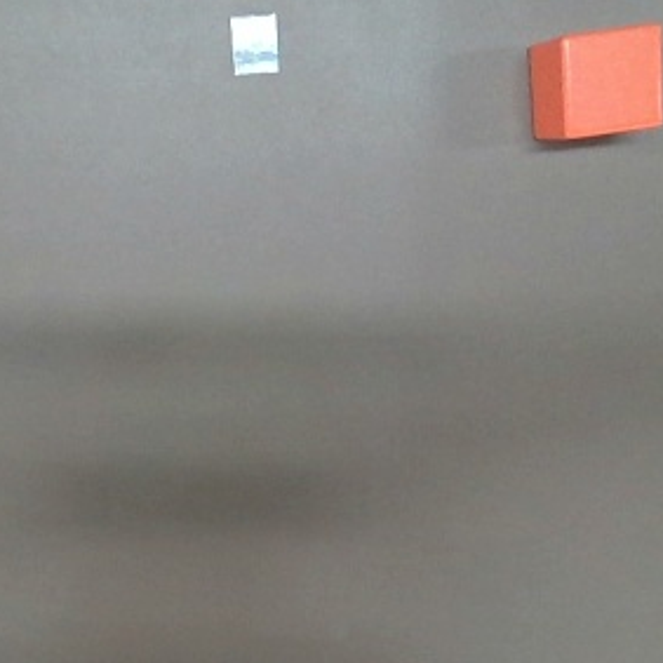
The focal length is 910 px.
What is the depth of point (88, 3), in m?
0.48
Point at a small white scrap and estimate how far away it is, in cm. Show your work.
Position in the image: (255, 34)
Edges: (253, 17), (257, 74)
Size in pixels = √((257 − 253)² + (74 − 17)²) = 57 px
True size ≈ 2.9 cm
Distance = focal length × true size / size in pixels = 910 × 2.9 / 57 = 46.3 cm
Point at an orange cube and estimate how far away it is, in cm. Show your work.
Position in the image: (595, 81)
Edges: (591, 31), (604, 134)
Size in pixels = √((604 − 591)² + (134 − 31)²) = 104 px
True size ≈ 5.0 cm
Distance = focal length × true size / size in pixels = 910 × 5.0 / 104 = 43.8 cm
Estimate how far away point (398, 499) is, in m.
0.55
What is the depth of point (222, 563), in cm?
55.8
